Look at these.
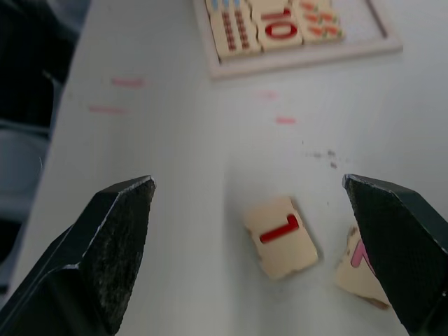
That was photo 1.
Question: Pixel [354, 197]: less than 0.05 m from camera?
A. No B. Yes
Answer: A

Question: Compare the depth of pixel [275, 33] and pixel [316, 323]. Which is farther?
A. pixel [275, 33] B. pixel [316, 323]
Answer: A

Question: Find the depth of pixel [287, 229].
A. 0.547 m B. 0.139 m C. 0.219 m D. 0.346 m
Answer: B

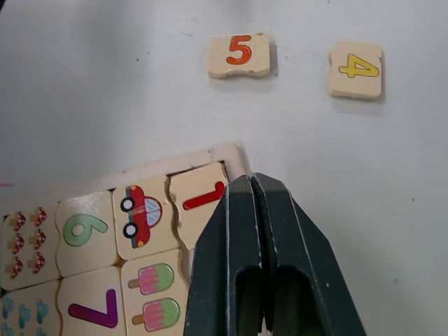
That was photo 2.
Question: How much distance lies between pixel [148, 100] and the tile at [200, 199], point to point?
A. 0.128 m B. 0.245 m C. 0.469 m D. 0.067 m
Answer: D

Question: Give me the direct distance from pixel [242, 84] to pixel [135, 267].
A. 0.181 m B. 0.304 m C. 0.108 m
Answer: C

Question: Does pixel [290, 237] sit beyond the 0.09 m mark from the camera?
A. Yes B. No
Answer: B

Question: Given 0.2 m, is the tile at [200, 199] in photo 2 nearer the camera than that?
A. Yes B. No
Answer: A

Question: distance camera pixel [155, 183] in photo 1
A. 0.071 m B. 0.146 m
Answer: B

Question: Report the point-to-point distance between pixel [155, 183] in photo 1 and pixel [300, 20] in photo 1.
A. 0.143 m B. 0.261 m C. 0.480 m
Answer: A

